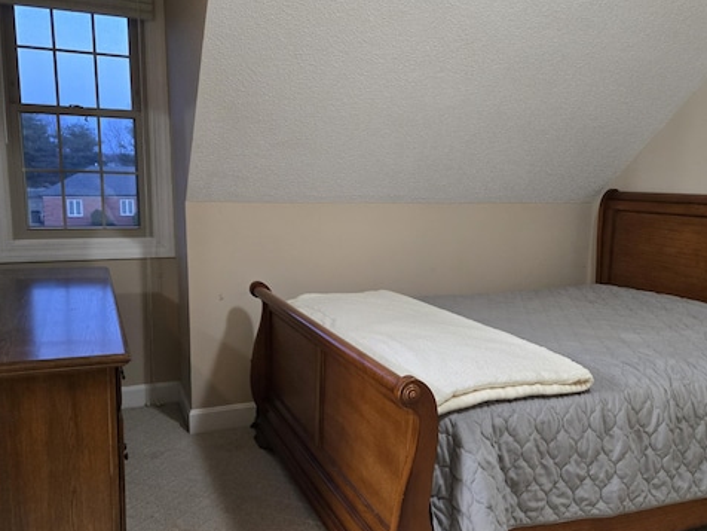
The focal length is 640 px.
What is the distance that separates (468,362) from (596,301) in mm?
1575

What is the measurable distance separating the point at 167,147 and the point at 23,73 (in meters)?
0.73

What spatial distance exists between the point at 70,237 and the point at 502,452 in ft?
8.13

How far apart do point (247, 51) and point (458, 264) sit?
1.71m

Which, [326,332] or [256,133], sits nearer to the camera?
[326,332]

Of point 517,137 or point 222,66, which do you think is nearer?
point 222,66

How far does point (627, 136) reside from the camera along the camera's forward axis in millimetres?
3464

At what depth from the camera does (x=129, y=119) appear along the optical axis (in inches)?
130

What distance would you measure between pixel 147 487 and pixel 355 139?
5.66 ft

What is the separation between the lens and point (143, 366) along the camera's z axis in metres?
3.42

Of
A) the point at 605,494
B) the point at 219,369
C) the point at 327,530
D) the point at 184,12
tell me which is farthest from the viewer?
the point at 219,369

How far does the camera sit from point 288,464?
253cm

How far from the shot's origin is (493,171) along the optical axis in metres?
3.39

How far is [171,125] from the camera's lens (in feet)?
10.7

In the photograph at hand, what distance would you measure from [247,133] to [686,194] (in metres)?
2.27

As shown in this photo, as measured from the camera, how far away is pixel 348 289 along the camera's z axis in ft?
11.0

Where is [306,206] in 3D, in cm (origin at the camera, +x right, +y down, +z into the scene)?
(-23, -29, 319)

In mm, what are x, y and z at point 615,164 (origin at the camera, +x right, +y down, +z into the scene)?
(1489, -572, 3651)

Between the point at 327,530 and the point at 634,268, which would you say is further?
the point at 634,268

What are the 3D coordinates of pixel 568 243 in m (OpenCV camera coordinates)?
(1.29, -0.13, 3.86)

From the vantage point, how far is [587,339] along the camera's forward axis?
2402 mm

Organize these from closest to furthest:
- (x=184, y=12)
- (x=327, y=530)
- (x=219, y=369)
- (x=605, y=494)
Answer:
(x=605, y=494)
(x=327, y=530)
(x=184, y=12)
(x=219, y=369)

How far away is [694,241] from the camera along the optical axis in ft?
10.7
